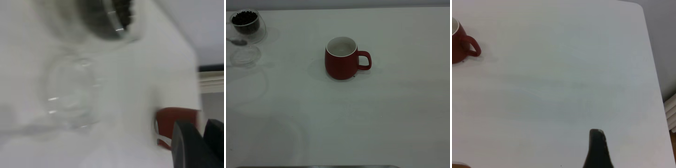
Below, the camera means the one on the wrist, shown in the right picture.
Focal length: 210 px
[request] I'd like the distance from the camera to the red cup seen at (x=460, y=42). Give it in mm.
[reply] 489 millimetres, roughly.
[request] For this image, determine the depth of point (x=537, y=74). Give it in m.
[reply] Depth: 0.546 metres.
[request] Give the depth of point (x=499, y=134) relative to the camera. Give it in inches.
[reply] Roughly 18.1 inches from the viewpoint.
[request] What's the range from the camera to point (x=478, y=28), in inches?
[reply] Somewhere near 23.7 inches.
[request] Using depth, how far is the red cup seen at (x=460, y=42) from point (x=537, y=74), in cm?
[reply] approx 19.0 centimetres
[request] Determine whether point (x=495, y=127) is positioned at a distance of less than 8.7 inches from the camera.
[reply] no
